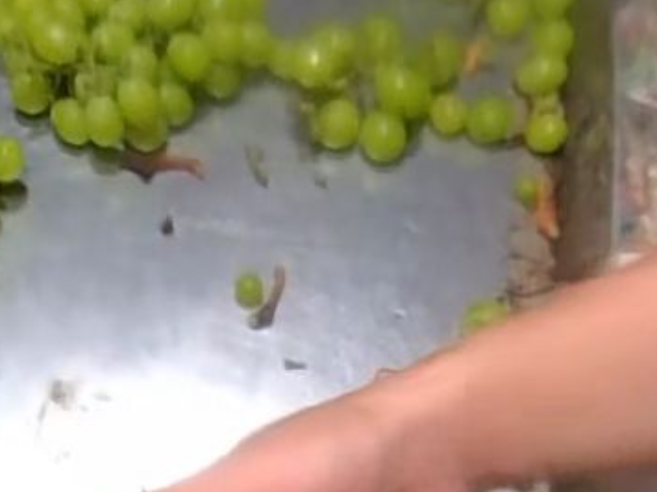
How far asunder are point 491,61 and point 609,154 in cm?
17.0

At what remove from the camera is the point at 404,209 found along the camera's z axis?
60.8 cm

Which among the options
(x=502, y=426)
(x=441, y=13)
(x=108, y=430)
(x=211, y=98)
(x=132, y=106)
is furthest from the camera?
(x=441, y=13)

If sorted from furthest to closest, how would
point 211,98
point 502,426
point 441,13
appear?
point 441,13
point 211,98
point 502,426

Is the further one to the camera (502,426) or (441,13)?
(441,13)

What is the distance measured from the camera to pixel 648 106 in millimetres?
546

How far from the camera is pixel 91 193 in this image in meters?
0.585

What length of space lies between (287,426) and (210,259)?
257 millimetres

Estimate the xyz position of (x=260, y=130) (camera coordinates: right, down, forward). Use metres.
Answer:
(-0.042, -0.069, 0.635)

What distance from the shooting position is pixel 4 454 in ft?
1.658

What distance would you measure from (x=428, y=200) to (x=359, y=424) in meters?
0.300

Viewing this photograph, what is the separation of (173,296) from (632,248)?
226 mm

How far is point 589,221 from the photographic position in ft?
1.842

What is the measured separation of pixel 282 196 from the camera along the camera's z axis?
602 mm

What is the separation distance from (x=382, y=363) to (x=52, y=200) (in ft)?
0.663

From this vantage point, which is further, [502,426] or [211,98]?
[211,98]

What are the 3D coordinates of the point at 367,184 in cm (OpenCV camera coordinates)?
(2.1, -3.5, 61.6)

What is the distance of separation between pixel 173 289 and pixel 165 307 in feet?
0.038

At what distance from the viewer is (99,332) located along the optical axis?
1.786 feet

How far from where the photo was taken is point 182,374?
531 millimetres

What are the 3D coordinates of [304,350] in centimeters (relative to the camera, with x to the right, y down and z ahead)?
(-1.3, 5.4, 54.8)

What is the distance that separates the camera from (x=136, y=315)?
1.814ft

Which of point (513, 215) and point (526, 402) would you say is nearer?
point (526, 402)
